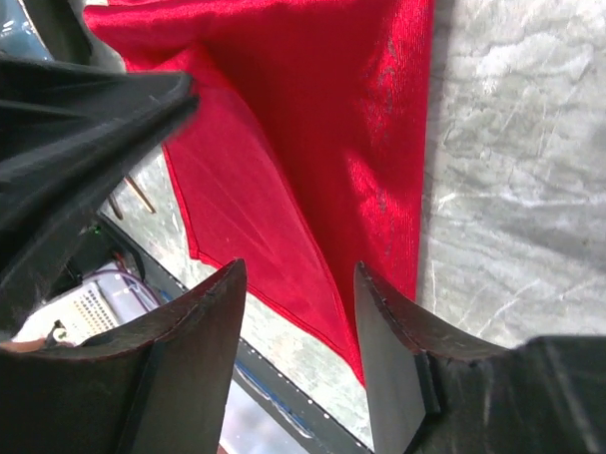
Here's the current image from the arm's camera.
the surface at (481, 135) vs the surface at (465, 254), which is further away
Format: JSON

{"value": "surface at (465, 254)"}

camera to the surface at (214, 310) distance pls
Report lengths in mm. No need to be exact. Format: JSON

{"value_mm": 105}

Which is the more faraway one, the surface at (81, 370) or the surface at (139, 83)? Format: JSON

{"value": "surface at (139, 83)"}

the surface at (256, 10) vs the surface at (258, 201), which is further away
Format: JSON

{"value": "surface at (258, 201)"}

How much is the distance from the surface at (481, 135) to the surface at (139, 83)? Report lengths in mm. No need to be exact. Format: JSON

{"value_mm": 135}

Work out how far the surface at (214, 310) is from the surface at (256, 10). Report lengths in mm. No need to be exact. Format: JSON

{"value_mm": 130}

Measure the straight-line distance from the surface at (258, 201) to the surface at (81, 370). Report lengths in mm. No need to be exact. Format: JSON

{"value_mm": 219}

